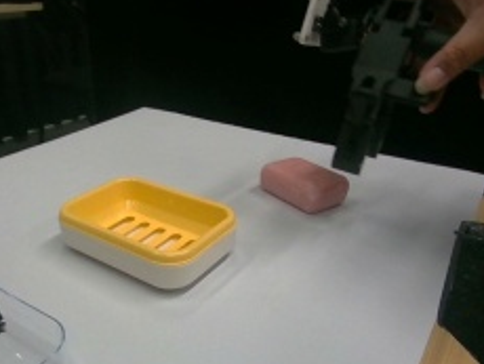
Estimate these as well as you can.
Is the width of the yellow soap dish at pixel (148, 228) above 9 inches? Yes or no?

no

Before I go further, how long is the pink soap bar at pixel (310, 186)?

Best guess, 3 inches.

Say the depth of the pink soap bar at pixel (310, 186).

About 17 inches from the camera.

